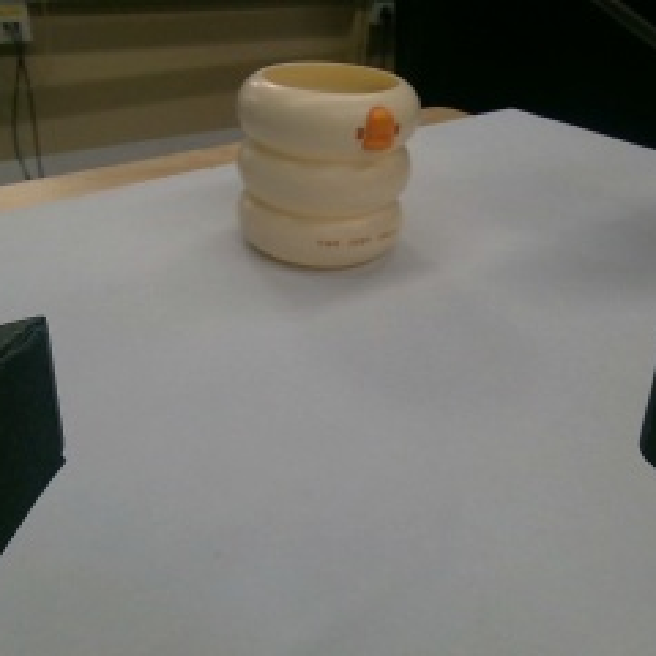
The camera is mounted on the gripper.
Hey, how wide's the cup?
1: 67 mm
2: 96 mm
2
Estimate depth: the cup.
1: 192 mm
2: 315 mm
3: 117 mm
2
